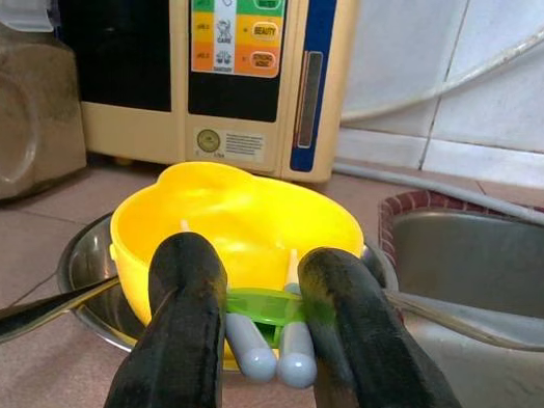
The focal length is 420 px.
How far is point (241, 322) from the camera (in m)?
0.091
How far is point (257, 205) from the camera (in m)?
0.247
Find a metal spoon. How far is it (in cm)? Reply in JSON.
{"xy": [1, 323], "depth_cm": 14.8}
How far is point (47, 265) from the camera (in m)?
0.249
